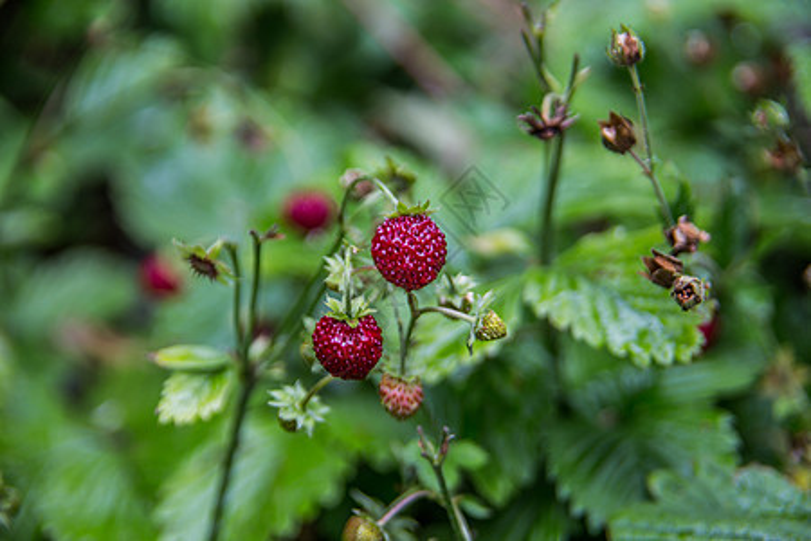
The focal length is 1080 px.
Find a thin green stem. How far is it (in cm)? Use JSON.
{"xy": [554, 175], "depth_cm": 20.2}
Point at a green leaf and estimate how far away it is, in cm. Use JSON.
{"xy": [631, 430], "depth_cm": 23.3}
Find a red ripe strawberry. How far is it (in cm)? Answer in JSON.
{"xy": [410, 251], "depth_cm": 16.4}
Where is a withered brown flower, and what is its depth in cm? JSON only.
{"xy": [546, 119], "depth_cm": 18.2}
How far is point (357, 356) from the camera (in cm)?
16.5
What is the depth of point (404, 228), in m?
0.17
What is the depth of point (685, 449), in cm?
22.2
